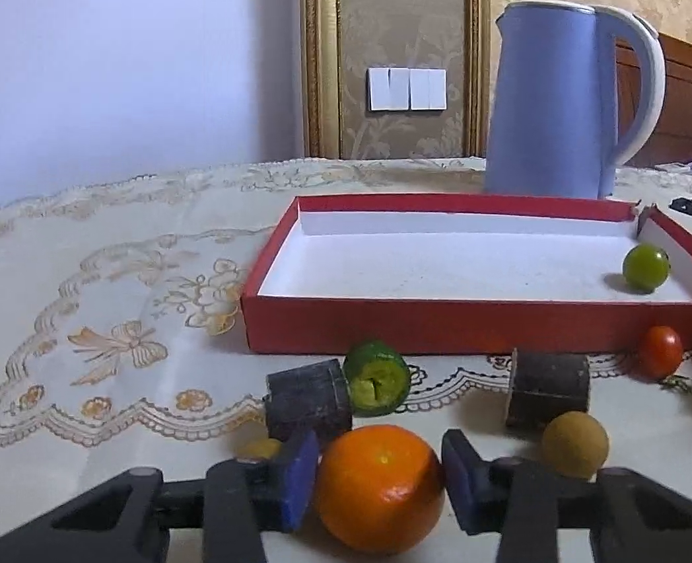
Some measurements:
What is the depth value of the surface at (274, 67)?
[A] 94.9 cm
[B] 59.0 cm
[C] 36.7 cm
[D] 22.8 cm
A
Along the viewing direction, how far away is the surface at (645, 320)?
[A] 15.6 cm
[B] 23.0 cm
B
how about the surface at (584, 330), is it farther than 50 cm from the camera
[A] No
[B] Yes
A
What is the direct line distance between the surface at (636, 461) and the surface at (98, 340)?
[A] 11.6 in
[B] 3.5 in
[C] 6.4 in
A
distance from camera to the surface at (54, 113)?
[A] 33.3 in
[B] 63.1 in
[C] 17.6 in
A
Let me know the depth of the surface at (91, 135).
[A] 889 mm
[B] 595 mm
A
